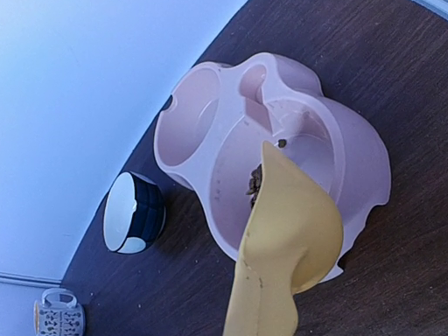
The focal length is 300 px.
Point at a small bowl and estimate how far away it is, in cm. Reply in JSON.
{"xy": [134, 211], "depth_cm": 34.0}
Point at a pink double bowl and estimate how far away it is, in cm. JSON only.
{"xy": [225, 110], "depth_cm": 26.9}
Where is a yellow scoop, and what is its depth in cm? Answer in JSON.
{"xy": [291, 241], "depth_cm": 11.4}
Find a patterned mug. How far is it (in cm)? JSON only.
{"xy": [58, 318], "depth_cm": 53.6}
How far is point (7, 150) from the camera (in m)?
0.455
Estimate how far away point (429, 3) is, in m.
0.195
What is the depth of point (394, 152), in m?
0.202
